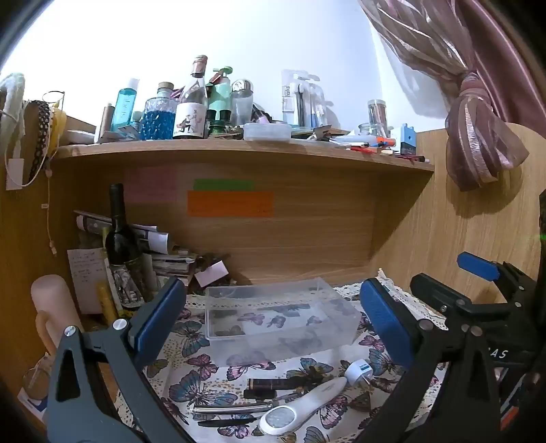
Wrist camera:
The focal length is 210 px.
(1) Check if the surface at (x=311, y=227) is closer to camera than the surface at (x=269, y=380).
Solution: Nope.
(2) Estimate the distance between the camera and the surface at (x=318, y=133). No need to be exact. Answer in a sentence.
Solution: The depth of the surface at (x=318, y=133) is 28cm.
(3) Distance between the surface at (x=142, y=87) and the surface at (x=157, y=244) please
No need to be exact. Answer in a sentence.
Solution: A string stretched from the surface at (x=142, y=87) to the surface at (x=157, y=244) would measure 43cm.
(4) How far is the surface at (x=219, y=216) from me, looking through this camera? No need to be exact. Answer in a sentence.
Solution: Seen from the camera, the surface at (x=219, y=216) lies at a depth of 50cm.
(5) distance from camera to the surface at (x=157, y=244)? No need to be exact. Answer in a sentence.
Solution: The surface at (x=157, y=244) has a depth from the camera of 36cm.
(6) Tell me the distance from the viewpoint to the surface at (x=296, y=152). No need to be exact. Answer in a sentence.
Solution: The surface at (x=296, y=152) sits 29cm from the camera.
